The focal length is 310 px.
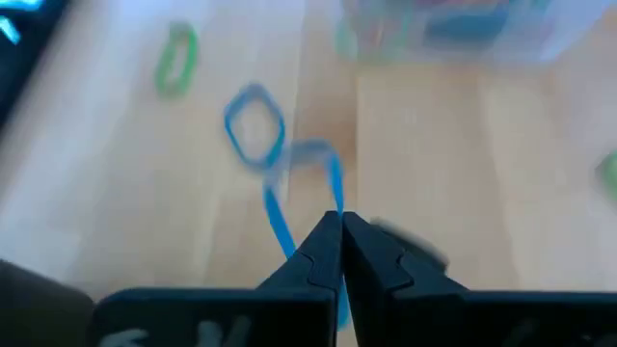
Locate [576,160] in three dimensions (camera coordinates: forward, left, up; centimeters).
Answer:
(20.3, -17.4, 1.1)

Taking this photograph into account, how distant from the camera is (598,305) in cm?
3.4

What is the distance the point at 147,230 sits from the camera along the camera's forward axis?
0.212 metres

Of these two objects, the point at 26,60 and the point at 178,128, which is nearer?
the point at 178,128

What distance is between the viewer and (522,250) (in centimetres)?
18.3

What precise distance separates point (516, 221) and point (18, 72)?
410 mm

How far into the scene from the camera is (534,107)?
0.729 ft

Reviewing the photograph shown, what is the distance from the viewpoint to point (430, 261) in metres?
0.183

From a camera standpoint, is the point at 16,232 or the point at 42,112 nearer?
the point at 16,232

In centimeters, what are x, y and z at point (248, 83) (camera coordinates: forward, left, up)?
(25.8, 5.2, 7.7)

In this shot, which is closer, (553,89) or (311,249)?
(311,249)

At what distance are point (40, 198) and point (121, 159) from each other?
0.064 m

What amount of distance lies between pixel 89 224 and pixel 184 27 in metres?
0.196

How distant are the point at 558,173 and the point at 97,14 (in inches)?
16.95

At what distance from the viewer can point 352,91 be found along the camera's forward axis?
24.4 centimetres

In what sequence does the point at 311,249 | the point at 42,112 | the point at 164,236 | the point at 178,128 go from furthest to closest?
the point at 42,112 → the point at 178,128 → the point at 164,236 → the point at 311,249

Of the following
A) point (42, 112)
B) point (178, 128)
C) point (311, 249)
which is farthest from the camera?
point (42, 112)

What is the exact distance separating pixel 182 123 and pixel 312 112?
10.4 cm

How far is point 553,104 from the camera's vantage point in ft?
0.728

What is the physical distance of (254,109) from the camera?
246 millimetres

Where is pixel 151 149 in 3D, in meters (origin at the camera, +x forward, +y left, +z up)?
(0.240, 0.123, 0.021)

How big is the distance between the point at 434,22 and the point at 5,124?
14.46 inches

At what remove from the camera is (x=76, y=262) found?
8.16 inches
